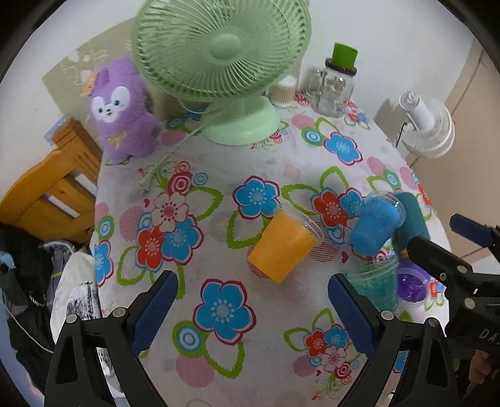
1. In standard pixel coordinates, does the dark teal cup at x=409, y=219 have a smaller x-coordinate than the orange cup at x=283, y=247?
No
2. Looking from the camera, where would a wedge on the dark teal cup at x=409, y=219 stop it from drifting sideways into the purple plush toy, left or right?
Left
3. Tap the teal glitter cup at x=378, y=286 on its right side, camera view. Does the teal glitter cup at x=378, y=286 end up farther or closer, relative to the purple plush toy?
Closer
